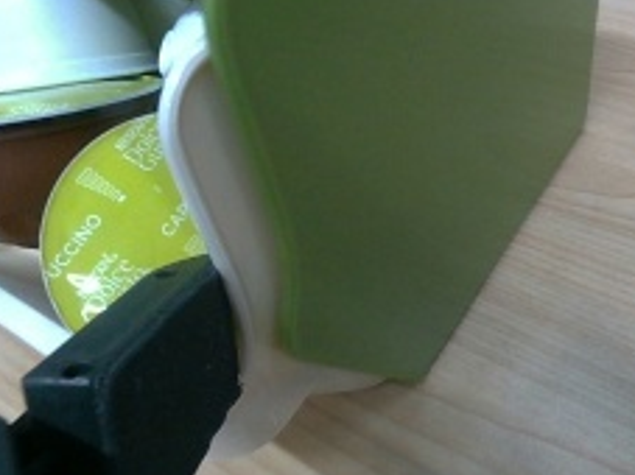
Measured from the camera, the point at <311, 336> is 99 mm away.
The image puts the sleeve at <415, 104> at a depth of 112 mm.
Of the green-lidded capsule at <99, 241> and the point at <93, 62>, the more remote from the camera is the point at <93, 62>.
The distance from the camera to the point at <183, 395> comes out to 77 mm.
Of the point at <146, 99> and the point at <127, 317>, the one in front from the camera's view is the point at <127, 317>.
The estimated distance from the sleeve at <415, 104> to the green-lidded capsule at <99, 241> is 60 mm.
